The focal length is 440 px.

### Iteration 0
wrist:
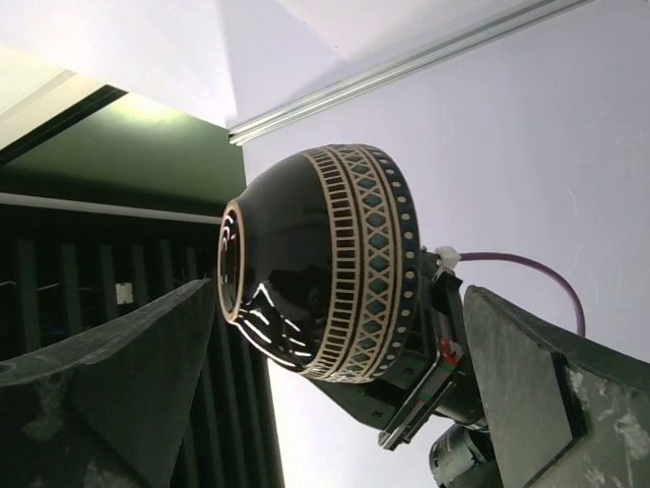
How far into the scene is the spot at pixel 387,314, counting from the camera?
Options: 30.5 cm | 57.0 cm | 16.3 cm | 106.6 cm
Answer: 16.3 cm

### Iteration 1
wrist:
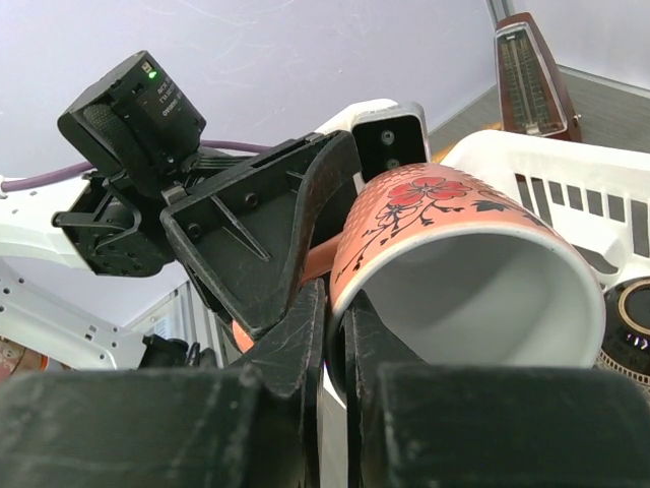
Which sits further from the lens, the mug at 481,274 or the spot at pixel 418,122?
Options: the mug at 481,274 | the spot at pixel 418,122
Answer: the spot at pixel 418,122

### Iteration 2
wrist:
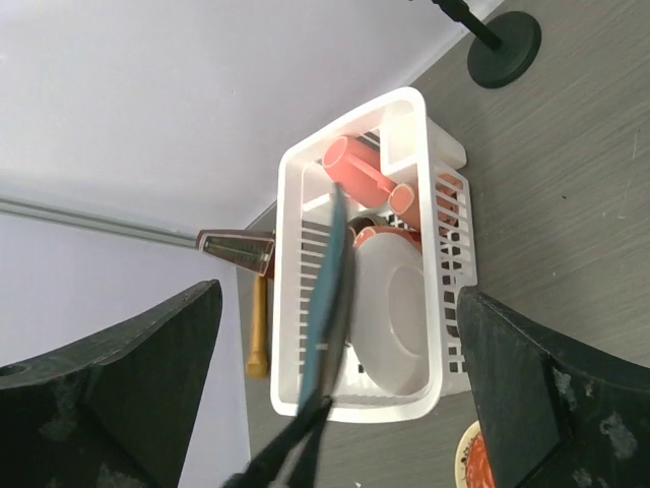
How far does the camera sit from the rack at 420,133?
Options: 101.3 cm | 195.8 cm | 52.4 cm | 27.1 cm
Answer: 52.4 cm
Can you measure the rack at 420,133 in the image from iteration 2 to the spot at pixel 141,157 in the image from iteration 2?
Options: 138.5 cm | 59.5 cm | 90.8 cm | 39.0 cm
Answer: 59.5 cm
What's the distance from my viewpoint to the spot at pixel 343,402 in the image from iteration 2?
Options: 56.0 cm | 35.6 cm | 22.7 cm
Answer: 56.0 cm
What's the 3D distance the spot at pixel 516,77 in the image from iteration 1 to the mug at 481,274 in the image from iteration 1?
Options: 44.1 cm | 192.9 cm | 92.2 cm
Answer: 44.1 cm
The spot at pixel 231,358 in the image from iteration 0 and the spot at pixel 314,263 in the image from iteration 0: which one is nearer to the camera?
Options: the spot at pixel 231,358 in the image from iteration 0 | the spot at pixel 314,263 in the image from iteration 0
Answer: the spot at pixel 314,263 in the image from iteration 0
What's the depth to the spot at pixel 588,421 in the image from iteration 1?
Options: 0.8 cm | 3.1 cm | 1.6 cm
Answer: 3.1 cm
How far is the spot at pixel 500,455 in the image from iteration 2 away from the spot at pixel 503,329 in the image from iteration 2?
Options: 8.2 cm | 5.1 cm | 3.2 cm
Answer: 3.2 cm
